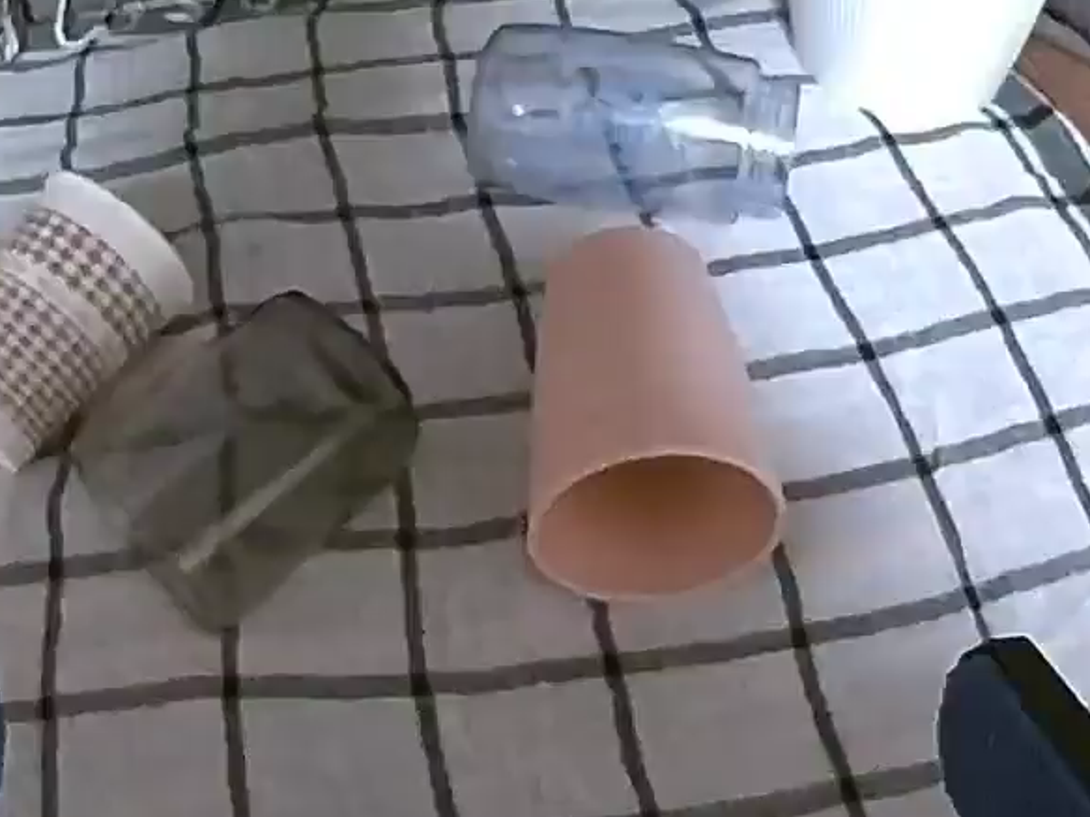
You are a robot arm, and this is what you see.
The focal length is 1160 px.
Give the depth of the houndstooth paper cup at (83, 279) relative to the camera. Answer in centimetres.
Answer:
Looks like 39 centimetres.
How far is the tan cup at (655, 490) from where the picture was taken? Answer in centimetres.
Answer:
About 37 centimetres.
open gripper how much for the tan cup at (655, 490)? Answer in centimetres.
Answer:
That'd be about 6 centimetres.
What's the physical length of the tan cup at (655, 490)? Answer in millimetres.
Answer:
Best guess, 117 millimetres.
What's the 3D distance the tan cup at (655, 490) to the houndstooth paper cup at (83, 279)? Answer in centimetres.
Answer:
Roughly 21 centimetres in a straight line.
